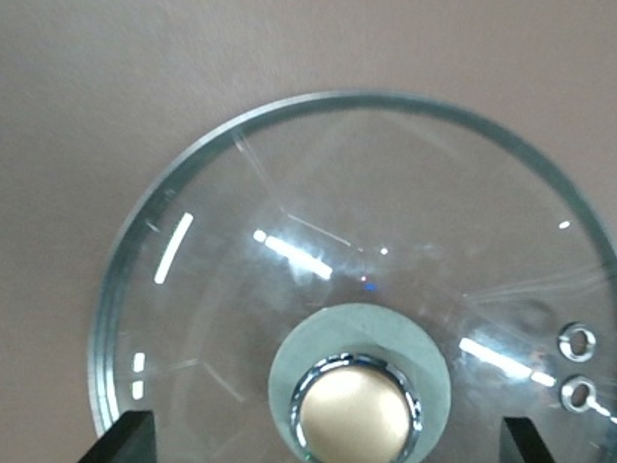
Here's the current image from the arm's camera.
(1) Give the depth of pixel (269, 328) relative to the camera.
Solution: 252 mm.
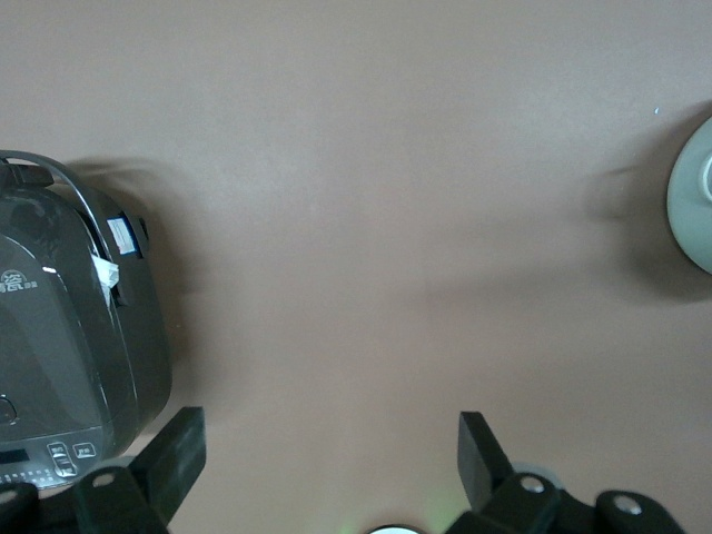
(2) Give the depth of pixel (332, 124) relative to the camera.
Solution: 576 mm.
